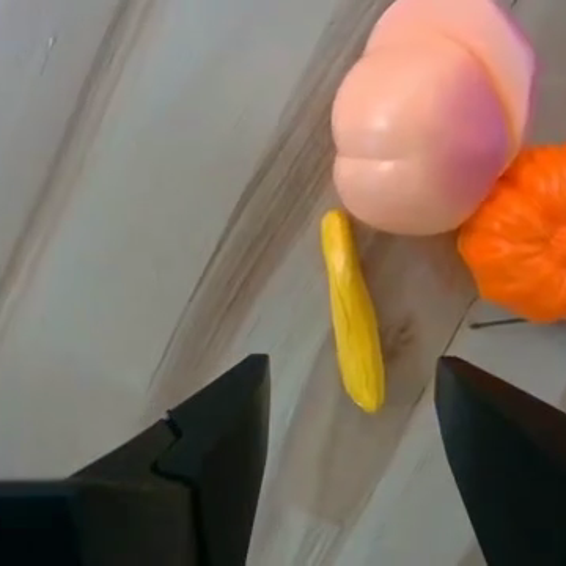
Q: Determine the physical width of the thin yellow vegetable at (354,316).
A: 1.3 centimetres
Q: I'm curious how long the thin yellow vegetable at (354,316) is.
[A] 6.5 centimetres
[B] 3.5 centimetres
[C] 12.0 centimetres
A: [A]
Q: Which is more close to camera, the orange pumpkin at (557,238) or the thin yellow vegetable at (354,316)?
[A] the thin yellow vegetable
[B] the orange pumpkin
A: [B]
